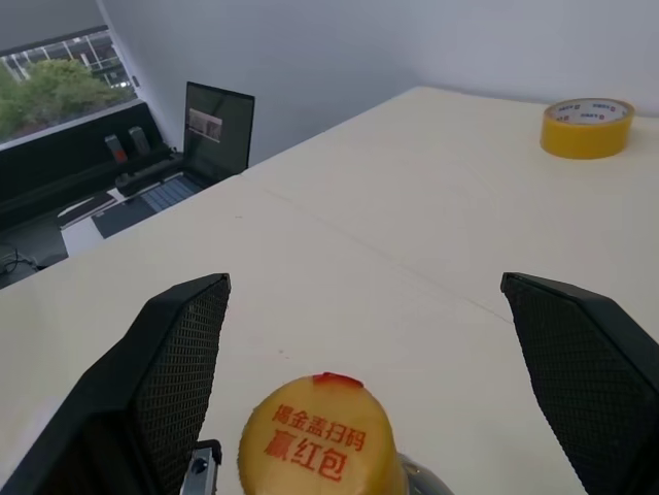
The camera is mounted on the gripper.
[request] Depth comparison between the point at (556, 410) and the point at (164, 206): which is farther?
A) the point at (556, 410) B) the point at (164, 206)
[reply] B
[request] Depth comparison between the point at (585, 337) and the point at (576, 158): which is farther?
A) the point at (576, 158) B) the point at (585, 337)
[reply] A
[request] Depth comparison between the cap at (321, 440) and the point at (157, 383): which is farther?
A) the cap at (321, 440) B) the point at (157, 383)
[reply] A
[request] Depth comparison between the point at (624, 109) and the point at (192, 440): which is farther?
A) the point at (624, 109) B) the point at (192, 440)
[reply] A
[request] The point at (157, 383) to the cap at (321, 440), how far?
A) 2.2 cm B) 0.8 cm C) 1.3 cm D) 3.9 cm
[reply] D
[request] Give me the direct distance from the point at (192, 440) to the point at (624, 109).
A) 58.8 cm B) 22.1 cm C) 36.0 cm D) 13.5 cm
[reply] A
[request] How far is the point at (164, 206) away from the point at (585, 337)?
A) 123.8 cm B) 87.6 cm
[reply] B
